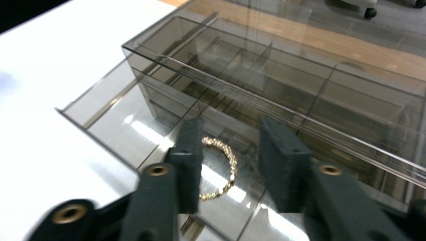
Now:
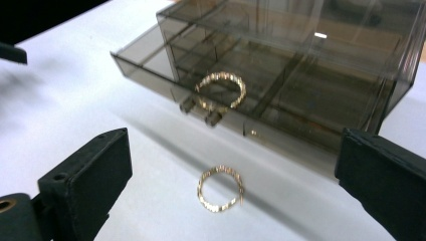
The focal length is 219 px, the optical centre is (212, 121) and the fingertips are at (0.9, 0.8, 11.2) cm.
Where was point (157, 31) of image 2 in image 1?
[124, 67]
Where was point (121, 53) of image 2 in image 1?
[68, 108]
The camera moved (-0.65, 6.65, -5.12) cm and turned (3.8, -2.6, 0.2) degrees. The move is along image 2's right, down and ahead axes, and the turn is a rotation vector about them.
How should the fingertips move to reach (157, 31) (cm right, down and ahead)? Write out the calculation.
Same point in image 1: (124, 67)
Lens distortion: small
Corrected for the turn = (124, 67) rotated by (-3.8, 2.6, -0.2) degrees = (136, 83)
Shift in y = 83 - 31 = 52 px
Pixels from centre = 83 - 121 = -38 px
Depth = (focal length * move down - pixels from centre * move ahead) / shift = (219 * 6.65 - (-38) * (-5.12)) / 52 = (1456.35 - 194.56) / 52 = 1261.79 / 52 = 24.3 cm
Right of the camera = (x - centre x) * depth / focal length = (157 - 212) * 24.3 / 219 = -6.1 cm
Down from the camera = (y - centre y) * depth / focal length = (31 - 121) * 24.3 / 219 = -10.0 cm
From the fingertips = (right, down, depth) - fingertips = (-6.1, -10.0, 24.3) - (0.9, 0.8, 11.2) = (-7.0, -10.8, 13.1) cm
Between the fingers? no
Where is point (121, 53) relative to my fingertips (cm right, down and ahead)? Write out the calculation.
Same point in image 1: (68, 108)
Lens distortion: small
Corrected for the turn = (68, 108) rotated by (-3.8, 2.6, -0.2) degrees = (82, 123)
Shift in y = 123 - 53 = 70 px
Pixels from centre = 123 - 121 = 2 px
Depth = (focal length * move down - pixels from centre * move ahead) / shift = (219 * 6.65 - 2 * (-5.12)) / 70 = (1456.35 - (-10.24)) / 70 = 1466.59 / 70 = 21.0 cm
Right of the camera = (x - centre x) * depth / focal length = (121 - 212) * 21.0 / 219 = -8.7 cm
Down from the camera = (y - centre y) * depth / focal length = (53 - 121) * 21.0 / 219 = -6.5 cm
From the fingertips = (right, down, depth) - fingertips = (-8.7, -6.5, 21.0) - (0.9, 0.8, 11.2) = (-9.6, -7.3, 9.8) cm
Between the fingers? no
